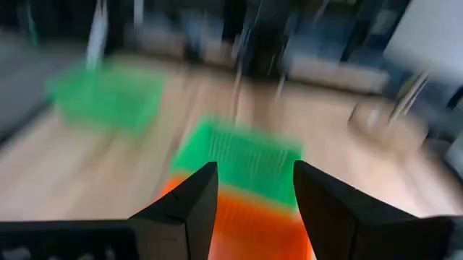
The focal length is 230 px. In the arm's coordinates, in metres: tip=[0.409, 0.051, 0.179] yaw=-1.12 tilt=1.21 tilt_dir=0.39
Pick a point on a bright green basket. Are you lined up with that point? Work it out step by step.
Bright green basket: at (255, 157)
Spot straight below the gripper: below the picture
Gap right in the picture: about 0.048 m
Gap up in the picture: about 0.170 m
Picture right, in the arm's axes = (cos(yaw), sin(yaw)) = (cos(-1.12), sin(-1.12)) = (0.436, -0.900)
Picture up, in the arm's axes = (-sin(yaw), cos(yaw)) = (0.900, 0.436)
Move = gap right * picture right + gap up * picture up = 0.048 * (0.436, -0.900) + 0.170 * (0.900, 0.436) = (0.174, 0.031) m
Target = tip + move = (0.409, 0.051) + (0.174, 0.031) = (0.583, 0.082) m
Length of the move = sqrt(0.174^2 + 0.031^2) = 0.177 m
Lined up (within 0.02 m)? 0.177 >= 0.02, so no
